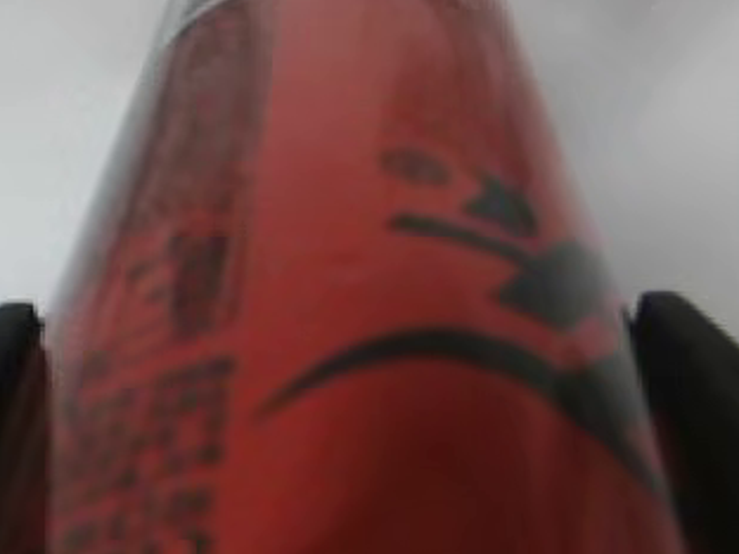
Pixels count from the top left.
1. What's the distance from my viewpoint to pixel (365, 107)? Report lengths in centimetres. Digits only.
10.3
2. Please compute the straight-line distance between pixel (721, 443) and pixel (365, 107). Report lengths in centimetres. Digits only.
4.0
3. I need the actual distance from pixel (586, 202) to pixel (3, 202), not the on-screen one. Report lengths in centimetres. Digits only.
10.0
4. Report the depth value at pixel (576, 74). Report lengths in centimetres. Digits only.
17.7
